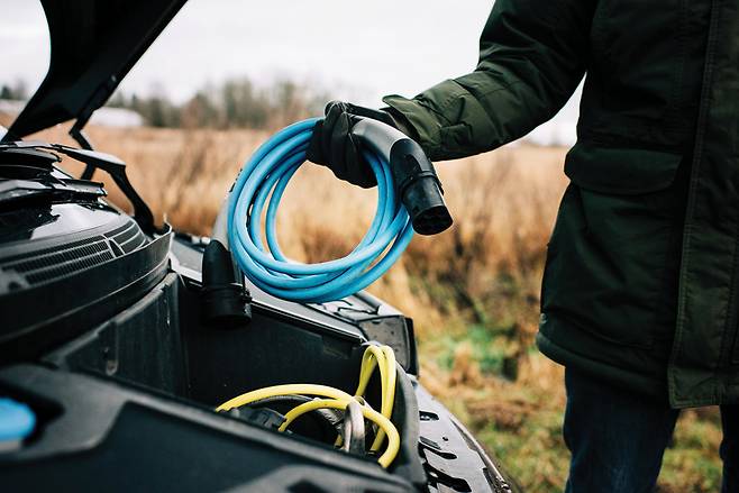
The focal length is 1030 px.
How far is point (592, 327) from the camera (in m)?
1.444
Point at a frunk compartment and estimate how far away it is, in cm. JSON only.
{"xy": [230, 361], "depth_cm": 150.0}
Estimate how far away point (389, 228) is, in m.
1.428
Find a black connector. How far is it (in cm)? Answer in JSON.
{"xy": [419, 188], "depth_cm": 132.4}
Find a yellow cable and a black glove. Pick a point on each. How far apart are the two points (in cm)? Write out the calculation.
Yellow cable: pixel (344, 399), depth ≈ 131.0 cm
Black glove: pixel (344, 143), depth ≈ 140.1 cm
Offset across the image ≈ 33.6 cm
Depth offset = 140.1 - 131.0 = 9.1 cm
Distance = sqrt(offset across the image^2 + depth offset^2) = sqrt(33.6^2 + 9.1^2) = 34.8 cm
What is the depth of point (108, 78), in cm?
170.3
